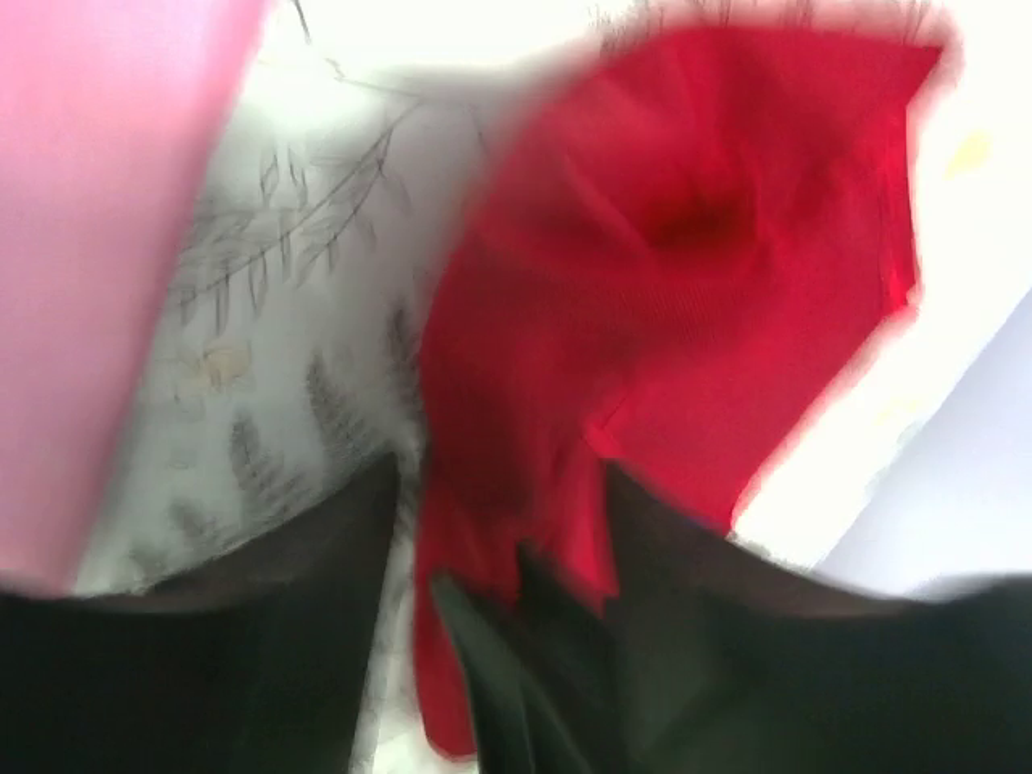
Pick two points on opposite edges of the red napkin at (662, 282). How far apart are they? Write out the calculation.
Physical span ≈ 17.8 cm
Edge pixels: (417, 593), (857, 37)
Apparent span = √((857 − 417)² + (593 − 37)²) = 709 px
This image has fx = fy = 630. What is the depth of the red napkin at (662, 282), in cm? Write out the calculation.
Depth = focal length × physical span / apparent span = 630 × 17.8 / 709 = 15.8 cm
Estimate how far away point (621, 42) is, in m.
0.123
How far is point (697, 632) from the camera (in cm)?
6.7
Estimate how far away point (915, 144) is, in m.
0.218
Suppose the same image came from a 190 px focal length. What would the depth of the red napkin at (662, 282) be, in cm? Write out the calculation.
Depth = focal length × physical span / apparent span = 190 × 17.8 / 709 = 4.8 cm
